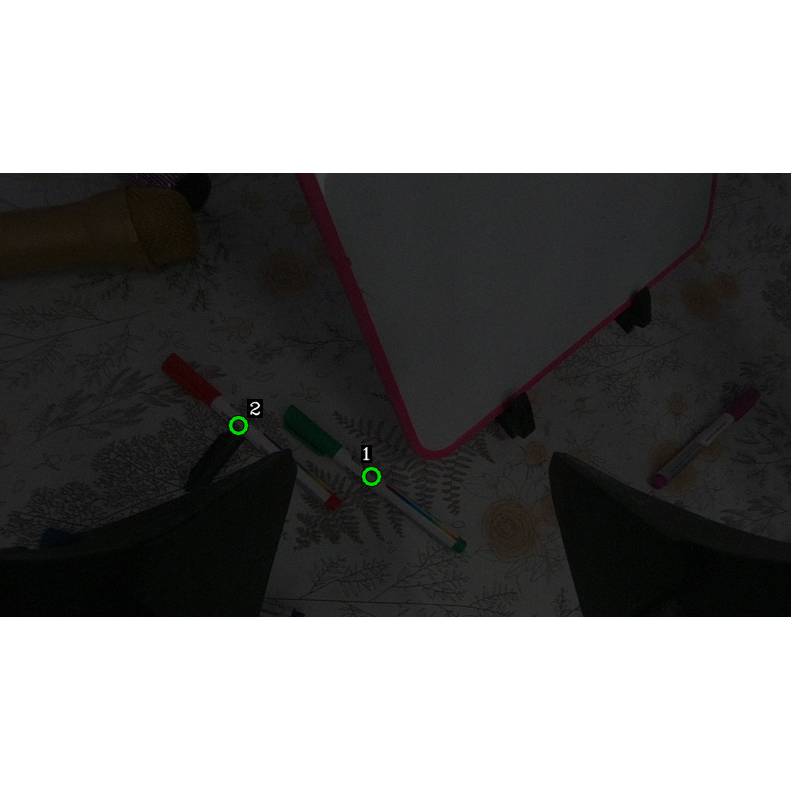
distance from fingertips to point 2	16.0 cm.
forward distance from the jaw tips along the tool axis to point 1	5.9 cm.
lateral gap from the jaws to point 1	Left 3.2 cm.
